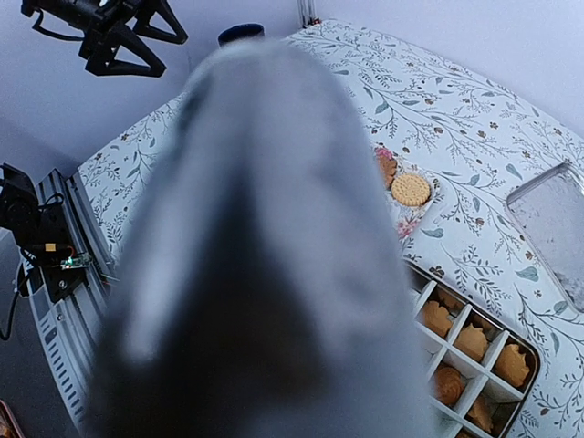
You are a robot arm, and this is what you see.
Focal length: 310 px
- If this image were split down the middle into two tiles, which tile would lack the tan swirl cookie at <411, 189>, right or left?
= left
- Would the test x > width / 2 evaluate to true for the tan swirl cookie?
= yes
- If the tray at <546, 207> were dragged vertically to the bottom of the photo, would the bottom-right quarter contain it?
= yes
- Moving the tray at <546, 207> the least distance sideways to touch a side border, which border, left or right, would it touch?
= right
